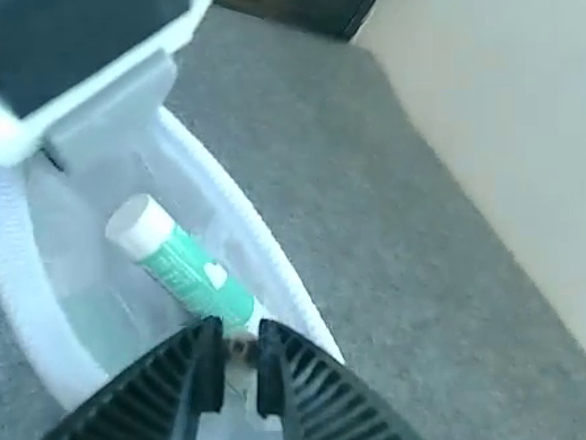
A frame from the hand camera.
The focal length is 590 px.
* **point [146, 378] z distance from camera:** 10.2 cm
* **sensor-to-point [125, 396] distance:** 9.7 cm
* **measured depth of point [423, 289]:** 41.0 cm
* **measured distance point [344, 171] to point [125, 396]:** 38.8 cm
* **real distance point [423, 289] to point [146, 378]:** 32.9 cm
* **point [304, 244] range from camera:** 38.1 cm
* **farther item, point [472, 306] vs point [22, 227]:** point [472, 306]
